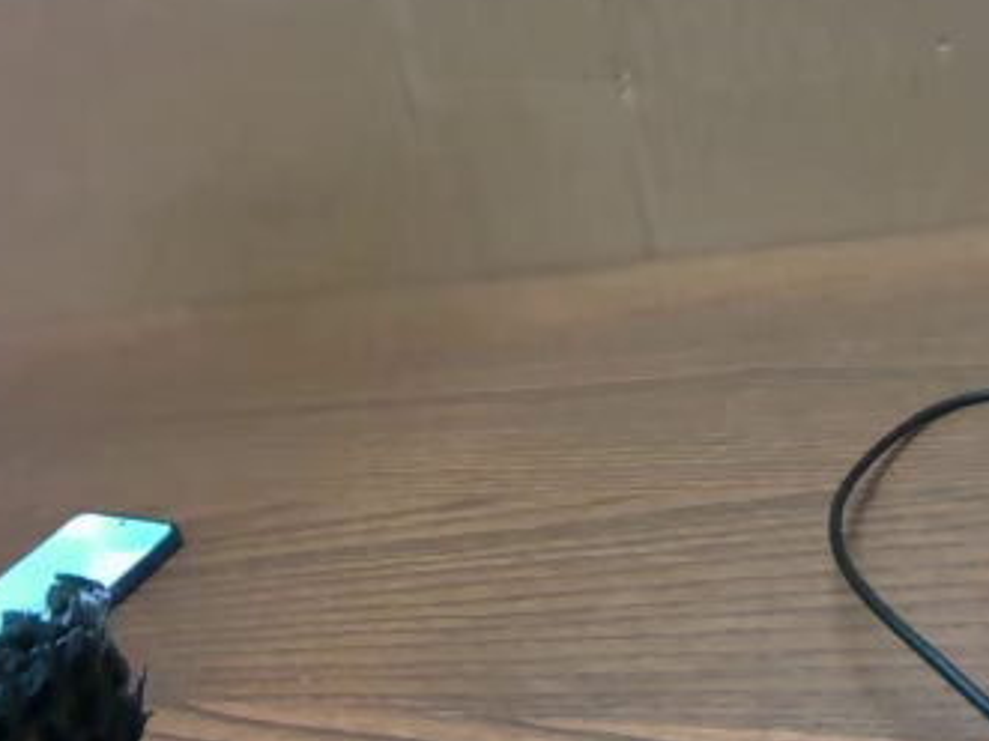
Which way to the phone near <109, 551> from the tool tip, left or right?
Left.
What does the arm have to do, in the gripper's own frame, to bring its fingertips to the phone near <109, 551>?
Left: 24.3 cm; down: 22.6 cm; forward: 28.9 cm.
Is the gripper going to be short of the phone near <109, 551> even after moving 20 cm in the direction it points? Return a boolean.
True
